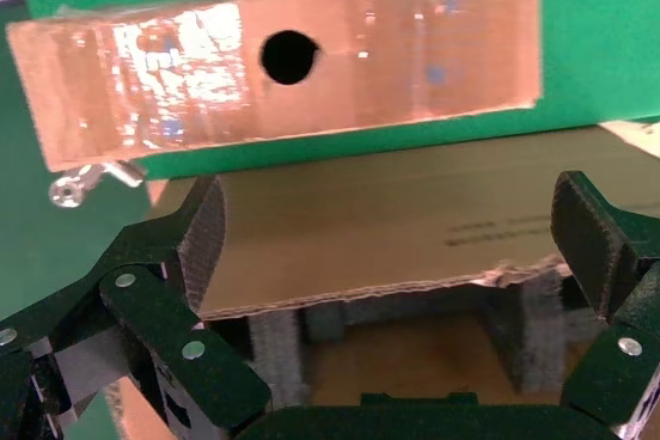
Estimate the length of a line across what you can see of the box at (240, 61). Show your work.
Physical span ≈ 17.0 cm
Edges: (25, 90), (538, 22)
Span in pixels = √((538 - 25)² + (90 - 22)²) = 517 px
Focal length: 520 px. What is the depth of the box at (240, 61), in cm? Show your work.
Depth = focal length · physical span / span in pixels = 520 · 17.0 / 517 = 17.1 cm
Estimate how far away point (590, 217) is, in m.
0.128
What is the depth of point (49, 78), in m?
0.169
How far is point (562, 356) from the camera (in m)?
0.480
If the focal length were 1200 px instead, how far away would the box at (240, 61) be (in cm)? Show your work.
Depth = focal length · physical span / span in pixels = 1200 · 17.0 / 517 = 39.5 cm
